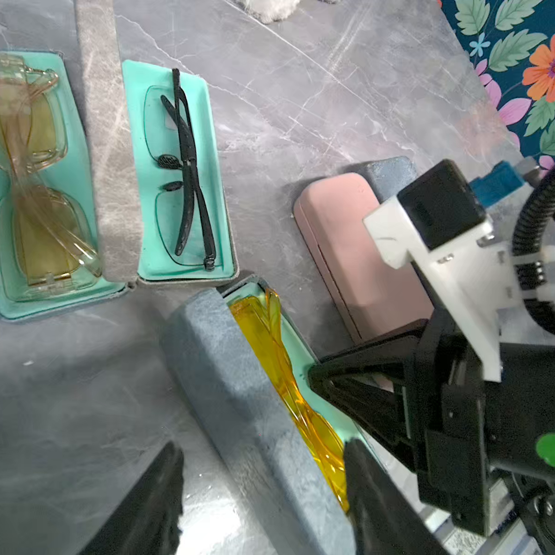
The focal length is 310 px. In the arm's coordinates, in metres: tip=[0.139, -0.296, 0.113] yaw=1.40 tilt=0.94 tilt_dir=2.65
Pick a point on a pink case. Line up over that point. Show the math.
Pink case: at (381, 297)
Going straight down, the gripper lands at: (199, 437)
Error right in the image: about 0.123 m
Error up in the image: about 0.089 m
Image right, in the arm's axes = (cos(yaw), sin(yaw)) = (cos(1.40), sin(1.40)) = (0.170, 0.985)
Image up, in the arm's axes = (-sin(yaw), cos(yaw)) = (-0.985, 0.170)
Move = error right * image right + error up * image up = 0.123 * (0.170, 0.985) + 0.089 * (-0.985, 0.170) = (-0.067, 0.136) m
Goal = tip + move = (0.139, -0.296) + (-0.067, 0.136) = (0.072, -0.160) m
Distance to move = sqrt((-0.067)^2 + 0.136^2) = 0.152 m
Lined up before moving (within 0.02 m)? 0.152 >= 0.02, so no
